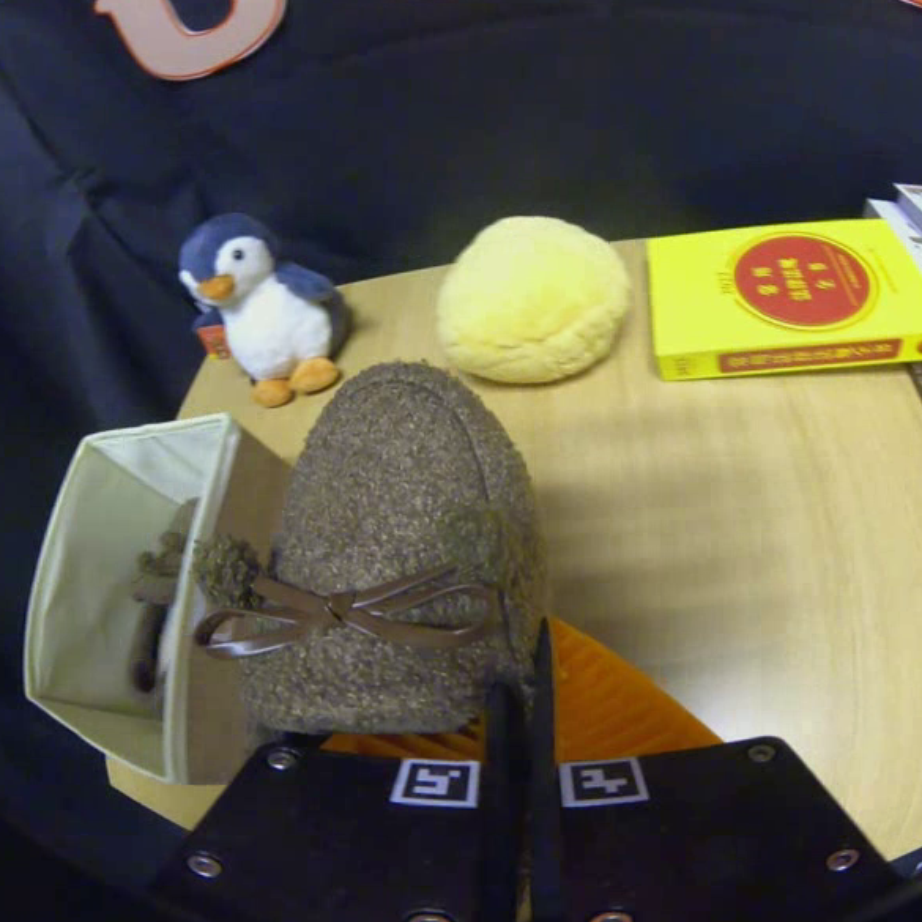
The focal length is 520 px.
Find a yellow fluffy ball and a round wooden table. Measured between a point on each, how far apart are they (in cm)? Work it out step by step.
Yellow fluffy ball: at (533, 300), depth: about 37.6 cm
Round wooden table: at (888, 568), depth: about 28.1 cm
Difference across the image: about 33.1 cm
Depth difference = 37.6 - 28.1 = 9.5 cm
Distance = sqrt(difference across the image^2 + depth difference^2) = sqrt(33.1^2 + 9.5^2) = 34.4 cm
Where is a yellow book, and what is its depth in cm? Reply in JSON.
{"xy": [793, 300], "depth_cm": 37.9}
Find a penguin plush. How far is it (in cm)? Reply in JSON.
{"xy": [263, 308], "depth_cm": 44.7}
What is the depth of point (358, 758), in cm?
6.5
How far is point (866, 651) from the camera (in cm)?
25.5
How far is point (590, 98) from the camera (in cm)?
45.8
